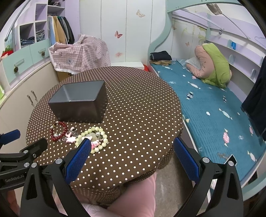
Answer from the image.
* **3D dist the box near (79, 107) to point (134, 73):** 337 millimetres
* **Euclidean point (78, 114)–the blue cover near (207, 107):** 965 millimetres
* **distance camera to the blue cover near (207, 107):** 739 millimetres
